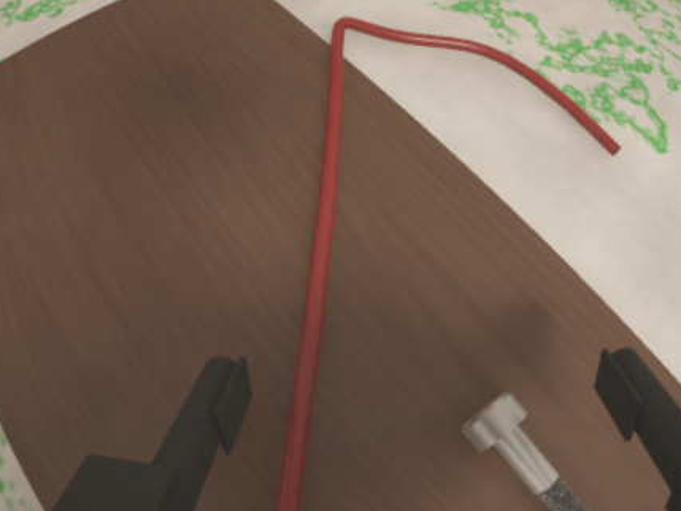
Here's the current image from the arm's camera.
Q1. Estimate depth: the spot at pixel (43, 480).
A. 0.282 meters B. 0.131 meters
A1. B.

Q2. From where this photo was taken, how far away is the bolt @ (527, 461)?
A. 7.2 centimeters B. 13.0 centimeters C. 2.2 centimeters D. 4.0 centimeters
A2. B.

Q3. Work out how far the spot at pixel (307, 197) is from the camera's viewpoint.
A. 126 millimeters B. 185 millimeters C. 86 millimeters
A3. B.

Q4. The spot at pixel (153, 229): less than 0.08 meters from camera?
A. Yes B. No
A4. B.

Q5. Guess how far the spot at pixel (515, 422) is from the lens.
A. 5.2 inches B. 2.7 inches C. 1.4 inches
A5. A.

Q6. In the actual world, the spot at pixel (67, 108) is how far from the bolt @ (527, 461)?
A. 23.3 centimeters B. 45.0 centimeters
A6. A.

